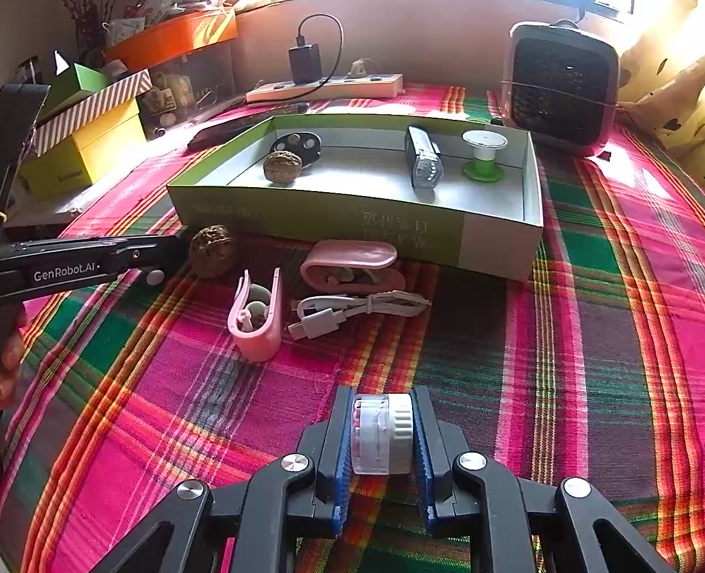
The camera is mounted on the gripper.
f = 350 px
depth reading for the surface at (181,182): 8.9 inches.
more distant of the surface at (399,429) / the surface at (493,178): The surface at (493,178).
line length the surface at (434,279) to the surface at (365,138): 7.0 inches.
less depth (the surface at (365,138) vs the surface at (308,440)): The surface at (308,440).
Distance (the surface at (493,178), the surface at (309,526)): 9.8 inches.
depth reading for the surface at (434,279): 6.8 inches.
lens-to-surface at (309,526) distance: 2.4 inches.
